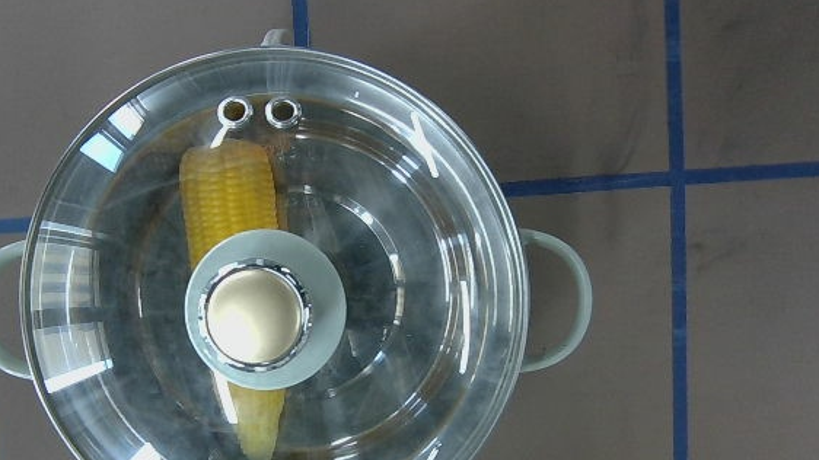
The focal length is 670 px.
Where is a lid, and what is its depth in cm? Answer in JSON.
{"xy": [277, 293], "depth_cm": 25.7}
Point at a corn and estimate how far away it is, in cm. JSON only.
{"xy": [225, 181], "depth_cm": 35.7}
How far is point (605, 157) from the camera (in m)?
0.45
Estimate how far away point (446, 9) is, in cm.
43.8
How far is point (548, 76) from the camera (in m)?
0.44
